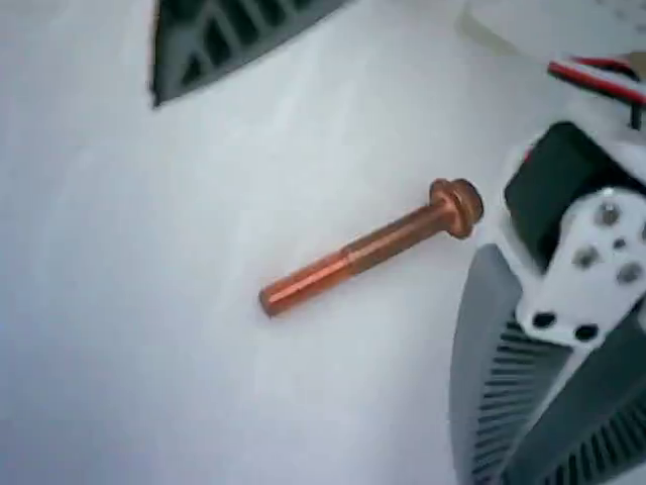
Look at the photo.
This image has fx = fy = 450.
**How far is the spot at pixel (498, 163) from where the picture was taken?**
About 26.7 cm

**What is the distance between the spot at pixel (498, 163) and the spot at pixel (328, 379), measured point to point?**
About 16.5 cm

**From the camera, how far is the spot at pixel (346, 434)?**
About 27.7 cm

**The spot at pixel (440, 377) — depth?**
About 27.1 cm

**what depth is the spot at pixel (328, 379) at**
About 28.2 cm

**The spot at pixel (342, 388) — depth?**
About 28.1 cm

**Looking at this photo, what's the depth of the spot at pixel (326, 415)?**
About 28.0 cm

